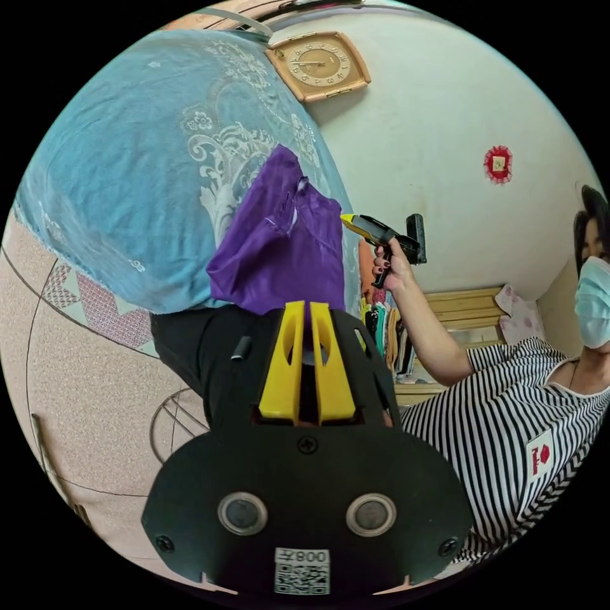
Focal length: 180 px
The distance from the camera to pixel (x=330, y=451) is 2 in.
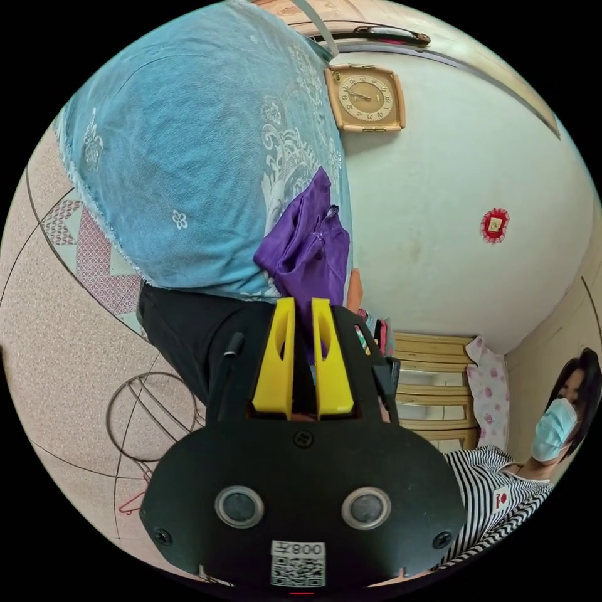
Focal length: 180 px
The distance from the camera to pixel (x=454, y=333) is 68 in.
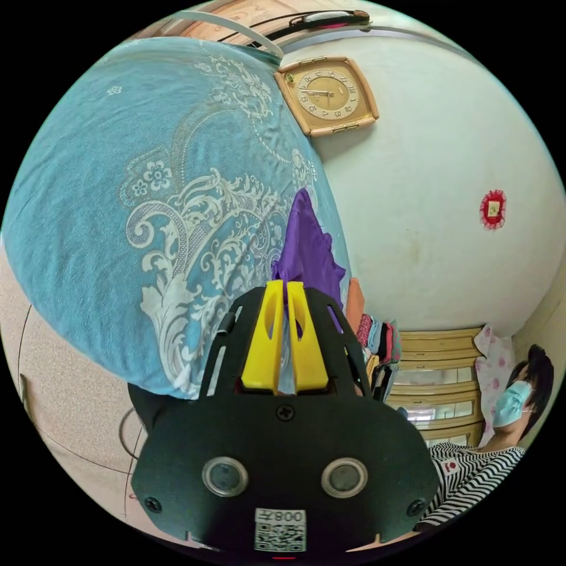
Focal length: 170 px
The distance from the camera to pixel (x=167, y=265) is 7 in.
